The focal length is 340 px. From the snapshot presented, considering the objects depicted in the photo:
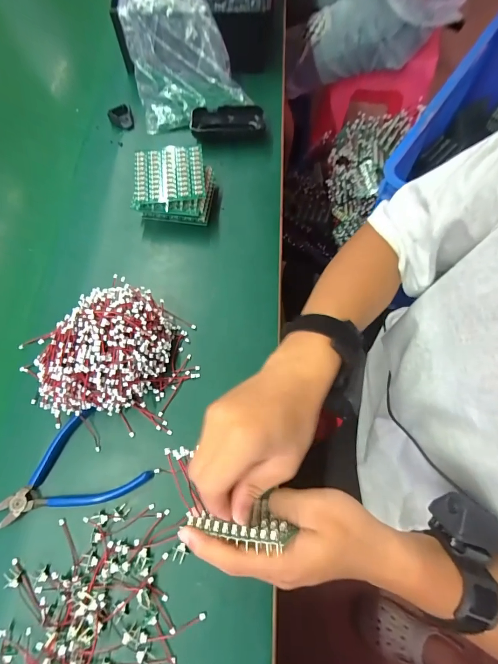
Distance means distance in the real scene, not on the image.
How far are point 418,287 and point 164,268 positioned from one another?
30.0cm

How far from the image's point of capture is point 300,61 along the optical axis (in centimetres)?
94.6

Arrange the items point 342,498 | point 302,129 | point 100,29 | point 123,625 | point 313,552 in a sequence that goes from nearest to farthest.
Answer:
point 313,552, point 342,498, point 123,625, point 100,29, point 302,129

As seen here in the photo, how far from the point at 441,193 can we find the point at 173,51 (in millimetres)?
463

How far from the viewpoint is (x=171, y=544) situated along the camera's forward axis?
0.325 meters

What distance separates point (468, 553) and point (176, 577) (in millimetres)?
253

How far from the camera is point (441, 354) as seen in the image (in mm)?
316

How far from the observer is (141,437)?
0.364 meters

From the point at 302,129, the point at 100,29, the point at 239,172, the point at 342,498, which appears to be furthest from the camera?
the point at 302,129

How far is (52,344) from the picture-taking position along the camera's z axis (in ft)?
1.191

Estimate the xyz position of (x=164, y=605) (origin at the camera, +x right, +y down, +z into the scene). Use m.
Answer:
(-0.077, 0.249, 0.311)

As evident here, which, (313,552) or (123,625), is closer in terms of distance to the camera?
(313,552)

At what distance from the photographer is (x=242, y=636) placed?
0.989 feet

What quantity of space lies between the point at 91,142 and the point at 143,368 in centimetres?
38.0

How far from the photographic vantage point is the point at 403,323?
386mm

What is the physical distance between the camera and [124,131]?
0.524m

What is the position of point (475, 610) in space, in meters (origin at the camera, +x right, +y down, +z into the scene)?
(0.164, 0.202, 0.247)

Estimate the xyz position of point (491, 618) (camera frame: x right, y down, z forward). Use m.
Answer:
(0.177, 0.209, 0.249)

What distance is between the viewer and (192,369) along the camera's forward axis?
15.37 inches

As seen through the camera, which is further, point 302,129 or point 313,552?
point 302,129

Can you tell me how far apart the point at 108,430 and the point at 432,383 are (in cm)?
33.4

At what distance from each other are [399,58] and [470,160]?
105.3cm

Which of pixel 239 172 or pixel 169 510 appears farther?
pixel 239 172
